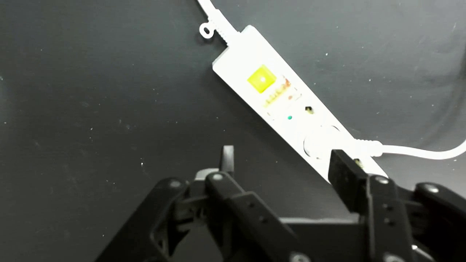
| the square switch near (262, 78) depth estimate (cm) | 26 |
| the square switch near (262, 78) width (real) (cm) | 2 |
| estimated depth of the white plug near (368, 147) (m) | 0.27 |
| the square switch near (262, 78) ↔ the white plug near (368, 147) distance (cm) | 12 |
